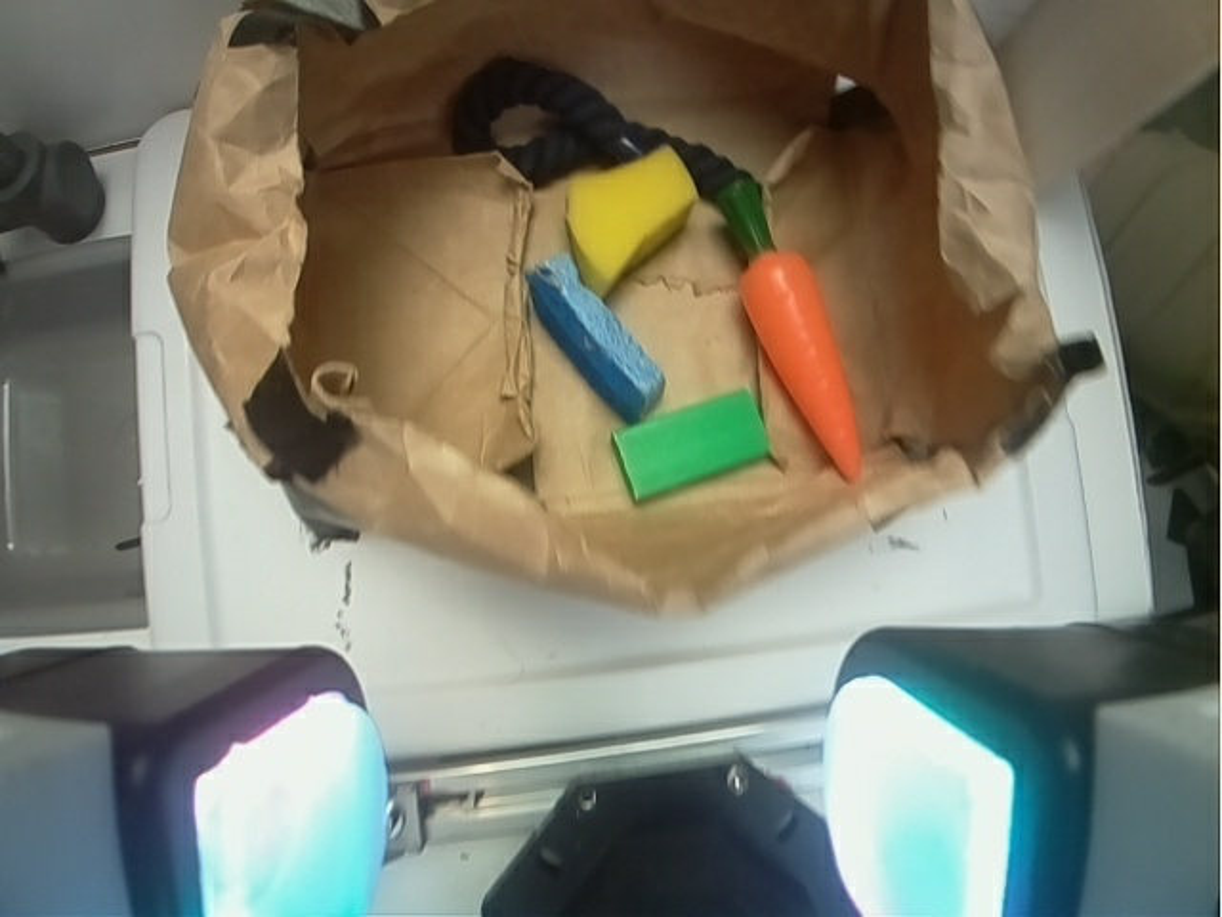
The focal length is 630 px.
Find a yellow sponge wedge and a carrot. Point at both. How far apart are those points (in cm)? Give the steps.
Yellow sponge wedge: at (625, 211), depth ≈ 24.8 cm
Carrot: at (778, 287), depth ≈ 24.5 cm
Difference in the image plane ≈ 6.7 cm
Depth difference = 24.8 - 24.5 = 0.3 cm
Total distance = sqrt(difference in the image plane^2 + depth difference^2) = sqrt(6.7^2 + 0.3^2) = 6.7 cm
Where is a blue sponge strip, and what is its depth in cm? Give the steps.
Pixel: (608, 358)
Edges: (537, 268), (650, 410)
Size in pixels = sqrt((650 - 537)^2 + (410 - 268)^2) = 181 px
Actual size ≈ 7.1 cm
Depth = focal length * actual size / size in pixels = 630 * 7.1 / 181 = 24.7 cm
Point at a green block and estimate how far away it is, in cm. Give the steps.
Pixel: (684, 447)
Edges: (623, 467), (761, 422)
Size in pixels = sqrt((761 - 623)^2 + (467 - 422)^2) = 145 px
Actual size ≈ 6.0 cm
Depth = focal length * actual size / size in pixels = 630 * 6.0 / 145 = 26.1 cm
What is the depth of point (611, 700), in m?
0.261
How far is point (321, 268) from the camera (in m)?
0.270
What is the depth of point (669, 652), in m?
0.264
